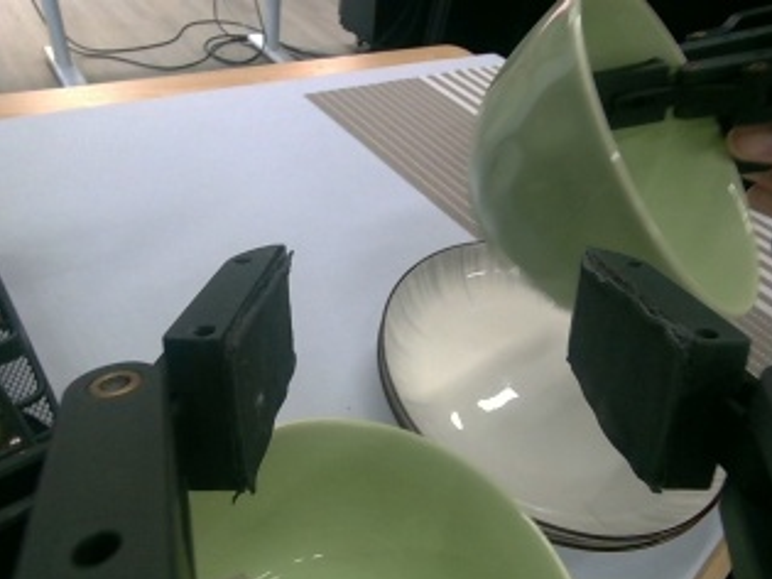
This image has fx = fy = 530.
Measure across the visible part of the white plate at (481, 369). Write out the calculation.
Physical size ≈ 16.7 cm
Edges: (392, 293), (682, 530)
Size in pixels = √((682 − 392)² + (530 − 293)²) = 375 px
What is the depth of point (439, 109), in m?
0.547
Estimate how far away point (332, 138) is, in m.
0.463
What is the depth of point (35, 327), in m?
0.271
